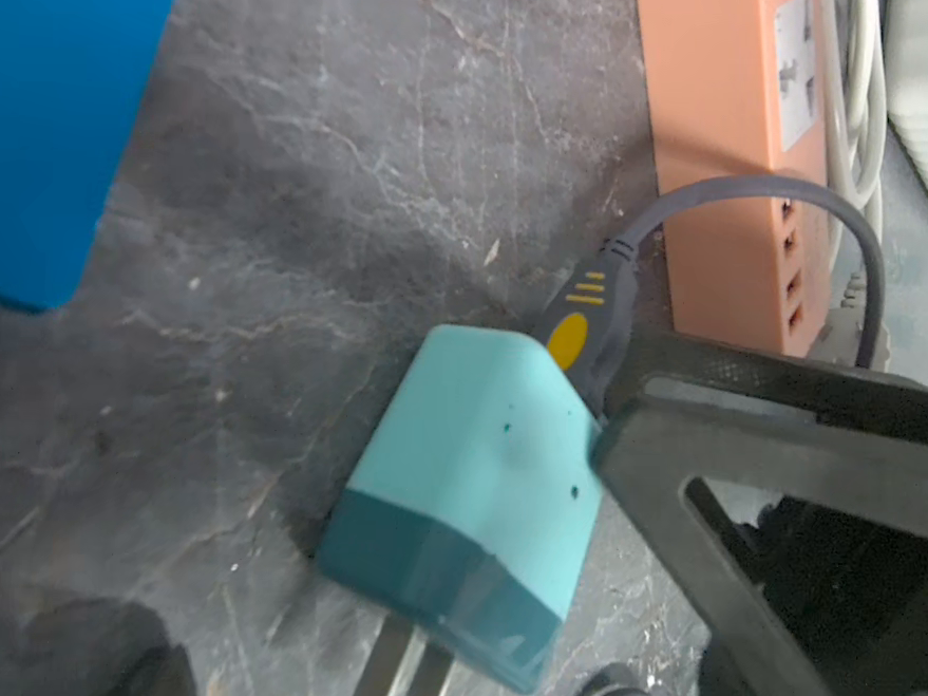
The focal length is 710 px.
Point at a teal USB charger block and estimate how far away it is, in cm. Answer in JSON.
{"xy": [462, 518], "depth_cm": 10.7}
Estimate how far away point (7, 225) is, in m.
0.07
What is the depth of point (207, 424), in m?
0.10
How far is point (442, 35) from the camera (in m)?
0.13
